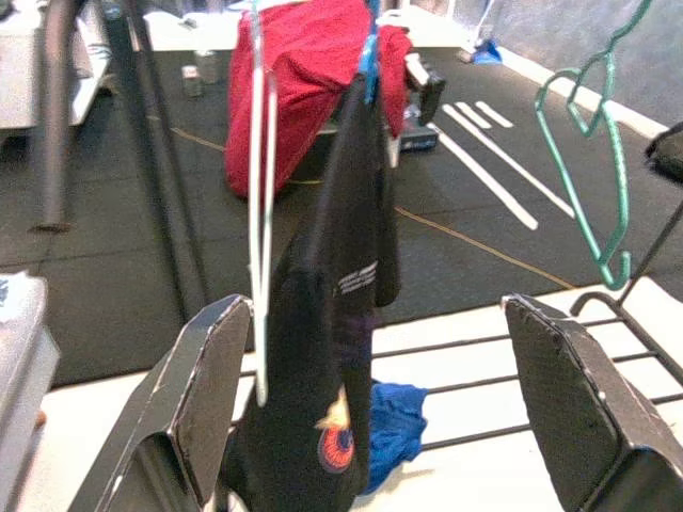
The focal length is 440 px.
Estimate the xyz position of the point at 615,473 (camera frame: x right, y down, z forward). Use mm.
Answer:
(43, 35, 69)

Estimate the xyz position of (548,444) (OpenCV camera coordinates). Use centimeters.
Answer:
(4.1, 3.9, 8.8)

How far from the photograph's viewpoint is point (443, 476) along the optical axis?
2.886 ft

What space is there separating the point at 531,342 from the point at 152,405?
0.078 meters

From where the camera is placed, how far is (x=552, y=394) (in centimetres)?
8.7

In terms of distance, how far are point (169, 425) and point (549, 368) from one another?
0.238ft

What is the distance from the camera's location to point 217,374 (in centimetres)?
8.4

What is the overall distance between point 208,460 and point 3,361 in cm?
81.1

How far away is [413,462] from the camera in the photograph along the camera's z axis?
2.917 ft

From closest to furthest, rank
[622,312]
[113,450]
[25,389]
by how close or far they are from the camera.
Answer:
[113,450] → [25,389] → [622,312]

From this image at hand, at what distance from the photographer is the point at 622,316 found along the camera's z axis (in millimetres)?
1049

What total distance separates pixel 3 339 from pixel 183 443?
0.838 meters

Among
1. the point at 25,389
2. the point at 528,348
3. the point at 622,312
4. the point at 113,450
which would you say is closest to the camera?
the point at 113,450

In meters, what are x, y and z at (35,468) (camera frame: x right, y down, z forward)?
(-0.608, 0.430, 0.850)

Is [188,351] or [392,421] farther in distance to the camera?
[392,421]

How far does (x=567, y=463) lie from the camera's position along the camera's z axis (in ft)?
0.265

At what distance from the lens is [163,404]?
0.231ft

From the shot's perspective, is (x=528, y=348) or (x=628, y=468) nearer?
(x=628, y=468)

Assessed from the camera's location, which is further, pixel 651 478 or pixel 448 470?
pixel 448 470

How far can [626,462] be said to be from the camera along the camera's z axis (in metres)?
0.066

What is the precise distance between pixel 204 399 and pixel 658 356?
46.10 inches

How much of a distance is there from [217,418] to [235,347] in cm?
1.8

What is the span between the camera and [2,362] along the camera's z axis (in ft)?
2.247
